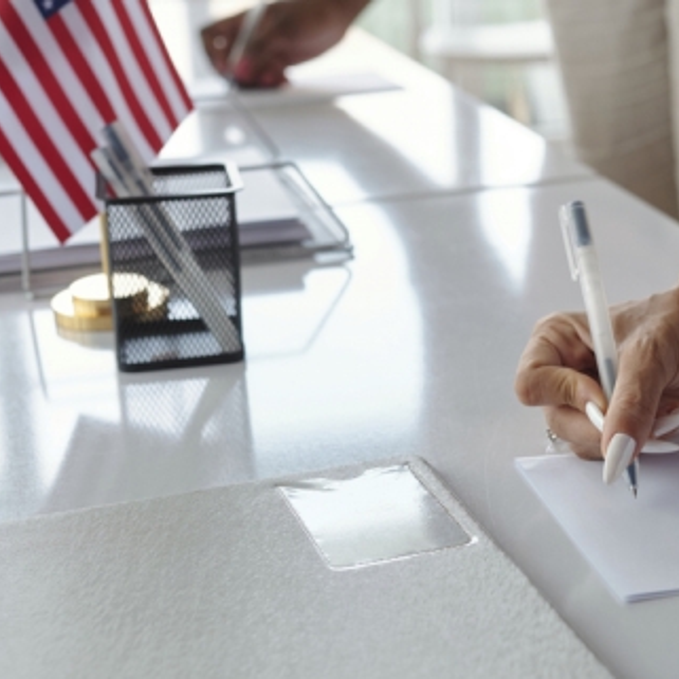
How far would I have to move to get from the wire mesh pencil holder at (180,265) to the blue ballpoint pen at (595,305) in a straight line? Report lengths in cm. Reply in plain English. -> The distance from the wire mesh pencil holder at (180,265) to the blue ballpoint pen at (595,305) is 22.5 cm.
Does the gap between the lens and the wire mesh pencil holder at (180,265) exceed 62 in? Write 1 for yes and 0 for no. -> 0
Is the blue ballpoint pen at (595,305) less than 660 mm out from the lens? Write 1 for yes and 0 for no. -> 0
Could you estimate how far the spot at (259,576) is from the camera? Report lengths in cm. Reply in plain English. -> Along the camera's viewing axis, the spot at (259,576) is 90.2 cm out.
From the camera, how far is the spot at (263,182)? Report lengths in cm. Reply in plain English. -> The range from the camera to the spot at (263,182) is 143.9 cm.
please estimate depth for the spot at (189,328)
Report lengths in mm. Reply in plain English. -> Measured from the camera, the spot at (189,328) is 1135 mm away.
